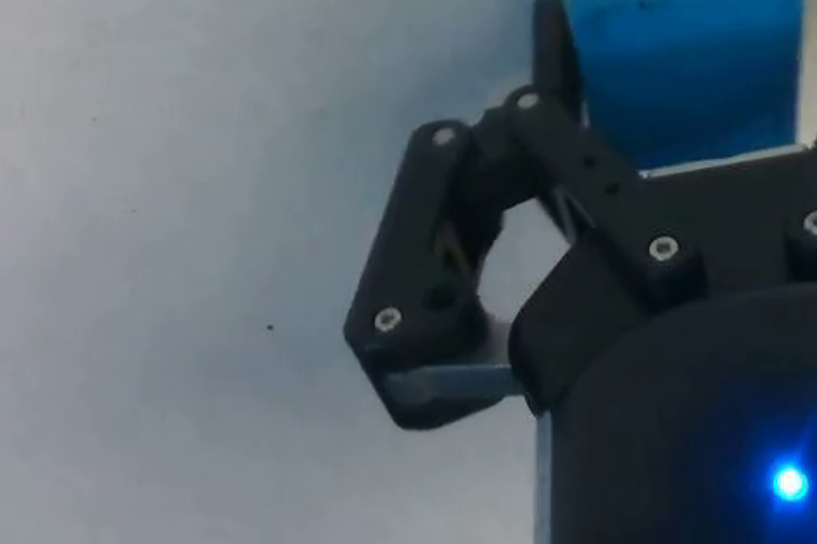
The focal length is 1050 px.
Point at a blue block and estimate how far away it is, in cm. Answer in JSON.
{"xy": [681, 9], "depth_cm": 21.9}
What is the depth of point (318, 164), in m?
0.31
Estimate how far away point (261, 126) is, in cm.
30.2
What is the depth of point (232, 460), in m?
0.41
